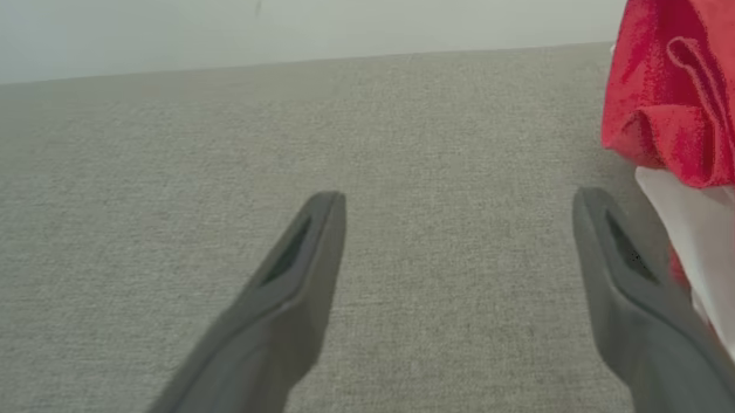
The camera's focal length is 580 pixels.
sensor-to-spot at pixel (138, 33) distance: 601 mm
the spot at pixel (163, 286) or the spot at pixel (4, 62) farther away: the spot at pixel (4, 62)
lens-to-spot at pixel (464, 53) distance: 410 mm
